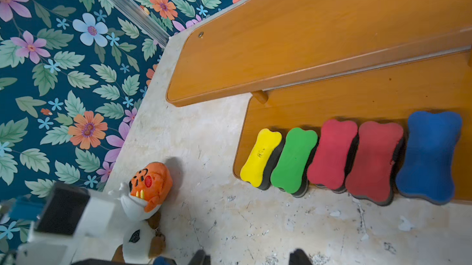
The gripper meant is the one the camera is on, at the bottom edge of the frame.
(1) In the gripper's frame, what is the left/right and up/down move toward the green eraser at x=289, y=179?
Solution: Right: 0.051m, down: 0.057m.
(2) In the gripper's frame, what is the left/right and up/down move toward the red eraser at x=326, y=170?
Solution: Right: 0.084m, down: 0.038m.
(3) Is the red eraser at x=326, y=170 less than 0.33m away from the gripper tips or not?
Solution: Yes.
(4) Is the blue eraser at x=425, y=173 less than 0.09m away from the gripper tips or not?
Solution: No.
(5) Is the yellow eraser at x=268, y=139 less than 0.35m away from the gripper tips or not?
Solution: Yes.
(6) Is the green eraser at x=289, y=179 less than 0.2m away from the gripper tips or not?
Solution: Yes.
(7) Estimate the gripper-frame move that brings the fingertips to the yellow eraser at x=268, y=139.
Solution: Right: 0.032m, down: 0.038m, forward: 0.186m.
